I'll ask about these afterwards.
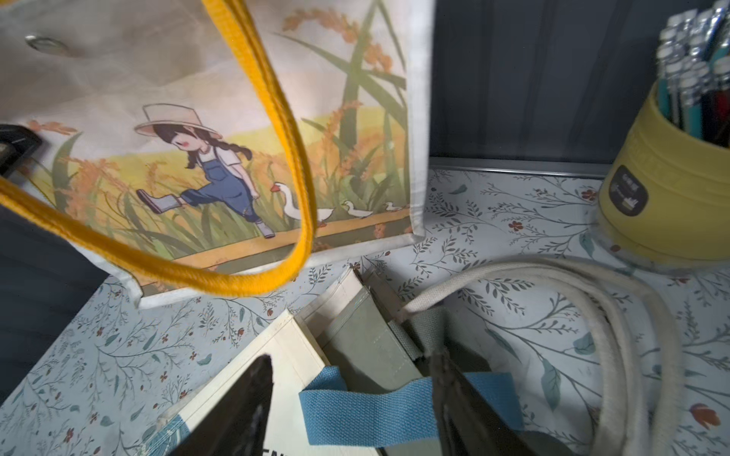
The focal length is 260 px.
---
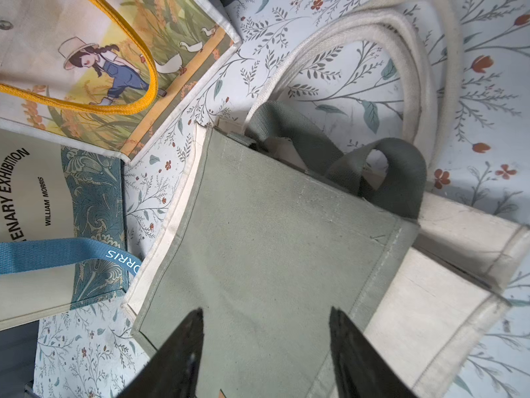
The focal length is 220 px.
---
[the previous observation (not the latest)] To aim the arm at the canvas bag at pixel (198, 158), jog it 11.7 cm to the left and 4.4 cm up.
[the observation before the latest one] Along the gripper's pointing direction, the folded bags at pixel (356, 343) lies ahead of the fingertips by 12.9 cm.
